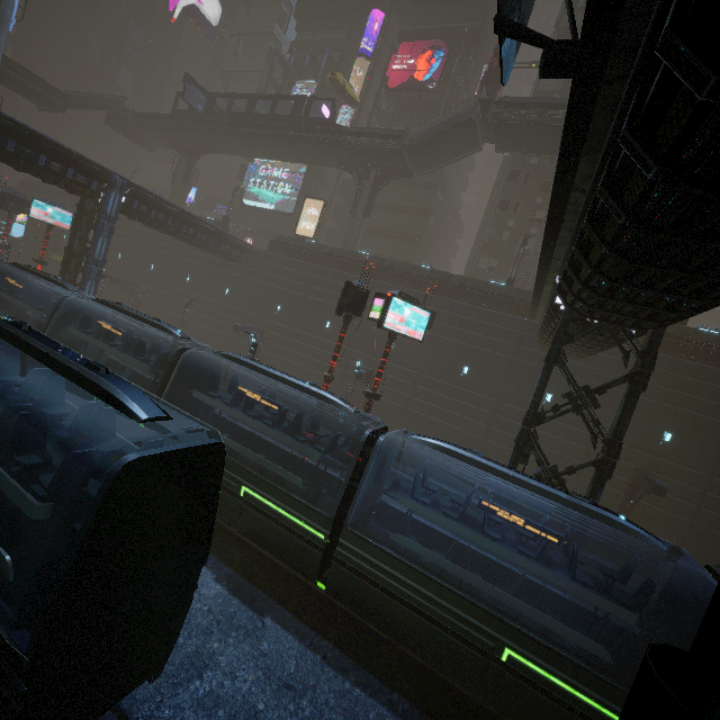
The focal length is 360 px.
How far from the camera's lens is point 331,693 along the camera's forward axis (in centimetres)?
868

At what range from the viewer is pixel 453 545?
10.6m

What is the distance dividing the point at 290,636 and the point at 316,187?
153 ft

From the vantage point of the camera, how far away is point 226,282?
3619 cm

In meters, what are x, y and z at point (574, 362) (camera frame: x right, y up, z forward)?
(14.03, -0.18, 23.56)

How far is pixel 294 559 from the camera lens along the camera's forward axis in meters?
10.9

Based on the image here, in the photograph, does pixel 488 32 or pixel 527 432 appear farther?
pixel 488 32

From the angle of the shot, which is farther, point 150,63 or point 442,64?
point 150,63

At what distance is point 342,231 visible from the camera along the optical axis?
142 feet

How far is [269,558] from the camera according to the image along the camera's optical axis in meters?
12.4

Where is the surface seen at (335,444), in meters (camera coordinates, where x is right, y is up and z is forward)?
(-0.77, -2.71, 11.48)

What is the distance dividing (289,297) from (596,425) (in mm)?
26509

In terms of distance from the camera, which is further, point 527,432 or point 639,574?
point 639,574

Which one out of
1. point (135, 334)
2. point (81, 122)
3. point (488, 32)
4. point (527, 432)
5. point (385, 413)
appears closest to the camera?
point (527, 432)

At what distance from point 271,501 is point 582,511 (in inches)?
336

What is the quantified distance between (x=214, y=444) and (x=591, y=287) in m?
9.42

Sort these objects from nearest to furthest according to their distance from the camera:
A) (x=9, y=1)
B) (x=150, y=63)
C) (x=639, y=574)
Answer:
(x=639, y=574) → (x=9, y=1) → (x=150, y=63)

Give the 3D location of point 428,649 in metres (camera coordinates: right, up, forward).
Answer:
(1.74, -7.40, 9.20)

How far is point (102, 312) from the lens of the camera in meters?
18.5

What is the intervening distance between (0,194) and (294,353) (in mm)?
26537

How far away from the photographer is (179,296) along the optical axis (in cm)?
3853

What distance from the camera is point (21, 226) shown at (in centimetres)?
5084

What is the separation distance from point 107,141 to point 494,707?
302 feet
